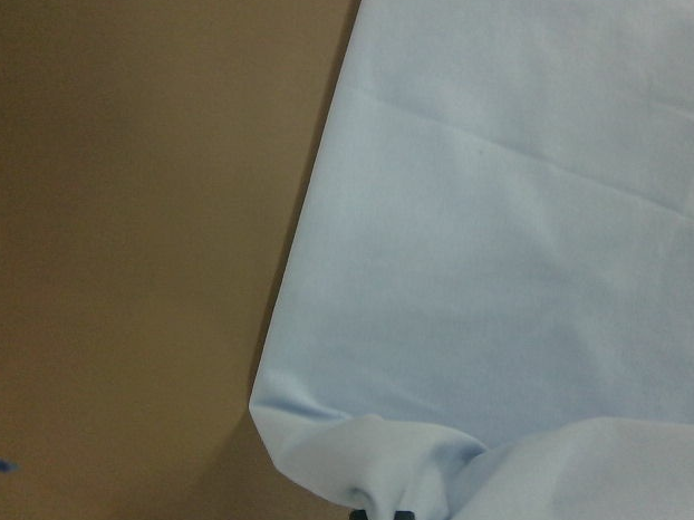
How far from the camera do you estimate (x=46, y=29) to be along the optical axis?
0.857 feet

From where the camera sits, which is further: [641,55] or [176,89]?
[641,55]

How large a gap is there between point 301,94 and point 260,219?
72mm

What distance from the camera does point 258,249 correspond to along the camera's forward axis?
271 millimetres

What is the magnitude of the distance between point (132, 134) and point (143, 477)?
172mm

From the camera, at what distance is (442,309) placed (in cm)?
28.6

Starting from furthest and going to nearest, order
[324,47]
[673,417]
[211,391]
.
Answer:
[673,417]
[324,47]
[211,391]

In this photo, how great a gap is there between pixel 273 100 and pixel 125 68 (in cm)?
7.7

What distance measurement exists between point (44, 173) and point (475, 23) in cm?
24.7

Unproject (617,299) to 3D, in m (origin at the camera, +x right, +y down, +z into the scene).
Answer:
(0.159, 0.023, 0.304)

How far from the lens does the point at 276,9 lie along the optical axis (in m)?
0.282

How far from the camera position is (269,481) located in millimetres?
265

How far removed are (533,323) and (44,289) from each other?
25.8cm

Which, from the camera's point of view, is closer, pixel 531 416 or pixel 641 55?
pixel 531 416

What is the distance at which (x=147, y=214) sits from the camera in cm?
26.3

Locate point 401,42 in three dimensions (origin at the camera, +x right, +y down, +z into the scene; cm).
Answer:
(3.0, -12.2, 29.2)

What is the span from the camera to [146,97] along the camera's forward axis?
26.7 cm

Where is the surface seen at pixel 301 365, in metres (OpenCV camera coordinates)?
(-0.024, 0.055, 0.271)

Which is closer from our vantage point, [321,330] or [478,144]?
[321,330]

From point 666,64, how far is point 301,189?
0.242 meters

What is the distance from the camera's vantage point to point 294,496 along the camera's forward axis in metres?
0.267

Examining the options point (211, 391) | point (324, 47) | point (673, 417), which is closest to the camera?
point (211, 391)

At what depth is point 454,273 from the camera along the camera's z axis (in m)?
0.289
